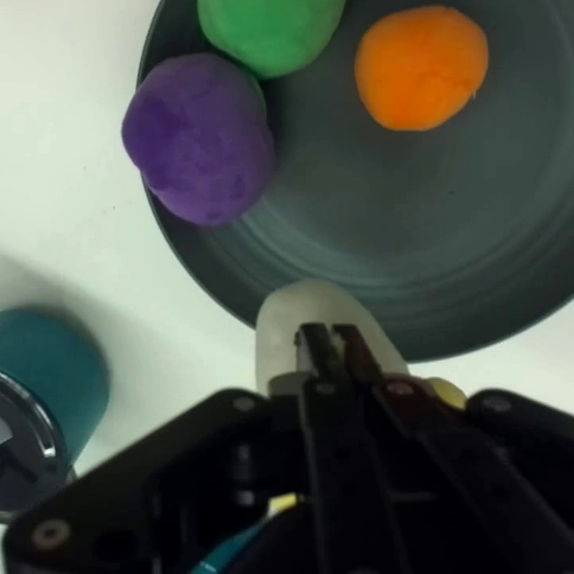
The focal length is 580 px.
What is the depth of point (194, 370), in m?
0.391
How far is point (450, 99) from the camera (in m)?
0.253
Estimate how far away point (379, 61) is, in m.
0.249
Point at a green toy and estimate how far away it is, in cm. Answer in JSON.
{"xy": [274, 33], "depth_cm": 24.6}
